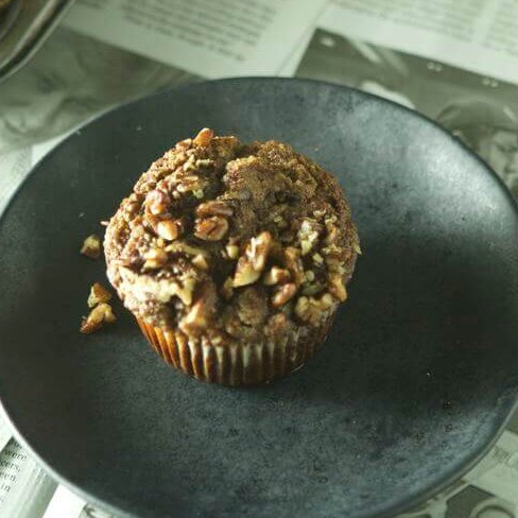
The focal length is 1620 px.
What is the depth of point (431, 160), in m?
0.519
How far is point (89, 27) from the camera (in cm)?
61.3
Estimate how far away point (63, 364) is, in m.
0.488
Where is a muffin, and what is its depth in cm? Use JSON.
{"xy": [234, 257], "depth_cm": 46.7}
